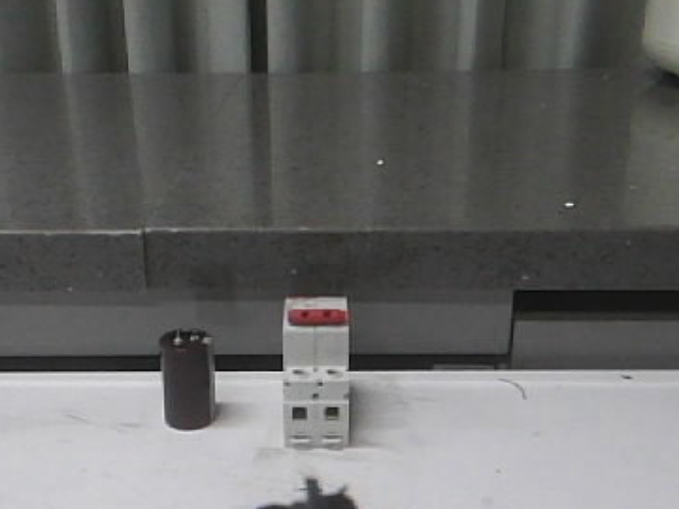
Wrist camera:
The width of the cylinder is 3 centimeters.
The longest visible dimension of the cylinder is 6 centimeters.
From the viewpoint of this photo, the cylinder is 52 centimeters away.
